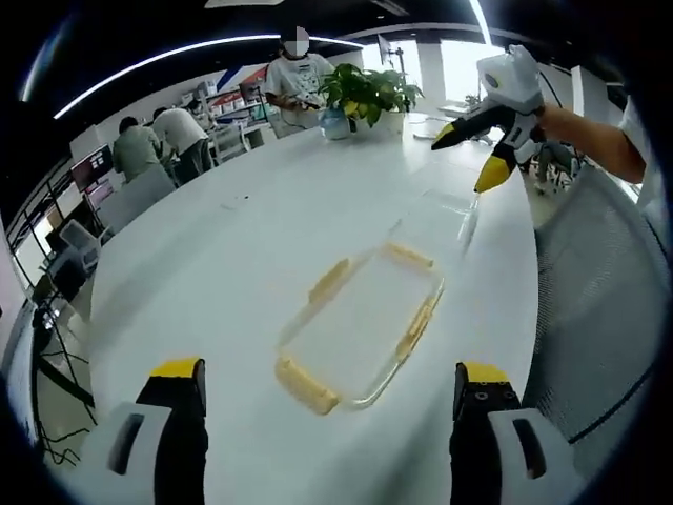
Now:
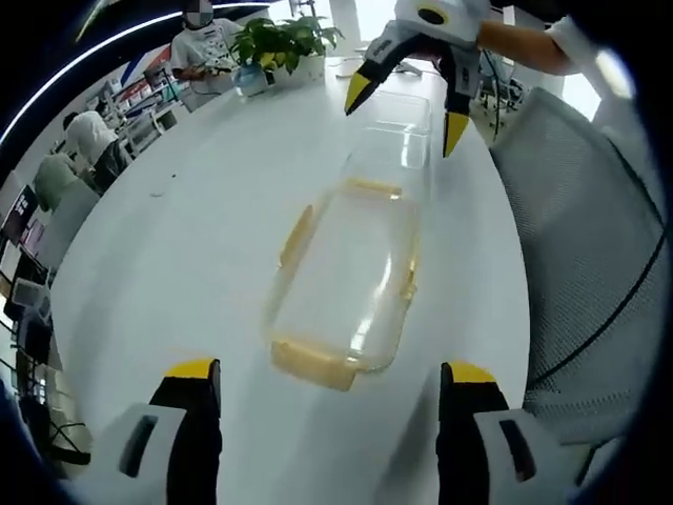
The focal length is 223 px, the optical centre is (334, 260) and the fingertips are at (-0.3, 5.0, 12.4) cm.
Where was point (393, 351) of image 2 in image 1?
[373, 396]
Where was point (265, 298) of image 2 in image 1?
[287, 323]
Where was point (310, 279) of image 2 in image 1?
[329, 319]
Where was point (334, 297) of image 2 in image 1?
[343, 338]
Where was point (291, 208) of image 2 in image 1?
[336, 253]
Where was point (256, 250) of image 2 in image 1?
[293, 283]
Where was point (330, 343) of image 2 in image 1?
[325, 373]
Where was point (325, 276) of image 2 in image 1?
[341, 320]
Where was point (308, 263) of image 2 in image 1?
[332, 306]
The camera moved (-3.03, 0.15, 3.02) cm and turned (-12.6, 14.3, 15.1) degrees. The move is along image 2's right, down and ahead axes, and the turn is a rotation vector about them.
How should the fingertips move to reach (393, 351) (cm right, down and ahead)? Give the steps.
In image 1: (373, 396)
Lens distortion: too large to triangulate
Depth by eye ≈ 15.1 cm
Right of the camera ≈ 4.4 cm
Down from the camera ≈ 6.7 cm
From the fingertips = (right, down, depth) - fingertips = (4.4, 6.7, 15.1) - (-0.3, 5.0, 12.4) = (4.7, 1.7, 2.7) cm
Would the fingertips close on that exact spot? no
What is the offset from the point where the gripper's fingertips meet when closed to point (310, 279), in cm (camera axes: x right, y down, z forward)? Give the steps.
In image 1: (329, 319)
Lens distortion: small
With the camera's turn undone = (329, 319) rotated by (12.6, -14.3, -15.1) degrees = (283, 277)
Disparity in x = 283 - 310 = -27 px
Pixels from centre = 283 - 334 = -51 px
Depth = (focal length · move right - pixels from centre · move ahead) / disparity = (223 · (-3.03) - (-51) · 3.02) / (-27) = (-675.69 - (-154.02)) / (-27) = -521.67 / (-27) = 19.3 cm
Right of the camera = (x - centre x) · depth / focal length = (310 - 334) · 19.3 / 223 = -2.1 cm
Down from the camera = (y - centre y) · depth / focal length = (279 - 260) · 19.3 / 223 = 1.6 cm
From the fingertips = (right, down, depth) - fingertips = (-2.1, 1.6, 19.3) - (-0.3, 5.0, 12.4) = (-1.8, -3.4, 6.9) cm
Would the fingertips close on that exact spot? no
